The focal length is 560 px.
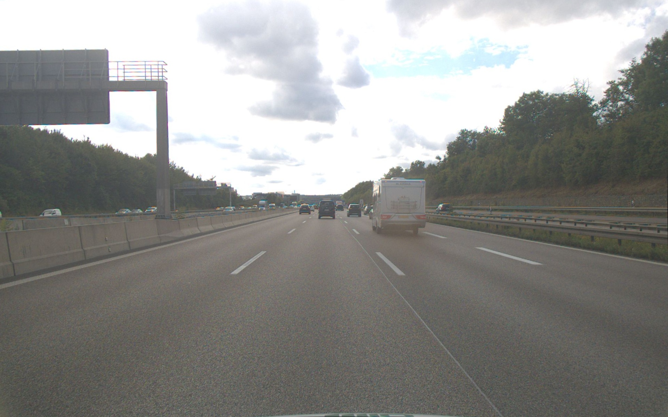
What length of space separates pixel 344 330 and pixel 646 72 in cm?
6456

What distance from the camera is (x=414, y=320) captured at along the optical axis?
7.47 meters

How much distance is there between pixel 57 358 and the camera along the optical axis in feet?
18.2

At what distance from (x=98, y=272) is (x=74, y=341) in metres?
6.57

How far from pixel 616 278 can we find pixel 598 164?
181 feet

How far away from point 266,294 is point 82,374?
183 inches

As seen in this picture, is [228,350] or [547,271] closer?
[228,350]

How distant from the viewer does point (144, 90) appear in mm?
31312

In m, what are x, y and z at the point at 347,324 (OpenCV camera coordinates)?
(0.10, 1.46, 7.19)

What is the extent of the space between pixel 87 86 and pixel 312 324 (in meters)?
28.3

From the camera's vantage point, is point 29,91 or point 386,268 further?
point 29,91

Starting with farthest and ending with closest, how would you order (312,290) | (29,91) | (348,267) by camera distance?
(29,91), (348,267), (312,290)

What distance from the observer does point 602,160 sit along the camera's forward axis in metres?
61.5

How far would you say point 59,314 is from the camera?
7721 mm

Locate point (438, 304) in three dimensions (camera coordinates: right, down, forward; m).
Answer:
(1.52, 1.46, 8.59)

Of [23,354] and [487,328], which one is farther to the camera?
[487,328]

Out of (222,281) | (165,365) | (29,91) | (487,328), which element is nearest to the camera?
(165,365)

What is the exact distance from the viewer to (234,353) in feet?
18.7

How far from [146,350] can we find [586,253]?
1544 centimetres

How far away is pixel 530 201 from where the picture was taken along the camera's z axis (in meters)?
76.6

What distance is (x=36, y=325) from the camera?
706 centimetres

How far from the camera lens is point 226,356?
5.63m

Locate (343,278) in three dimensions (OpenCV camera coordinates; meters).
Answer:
(0.08, 1.43, 11.45)
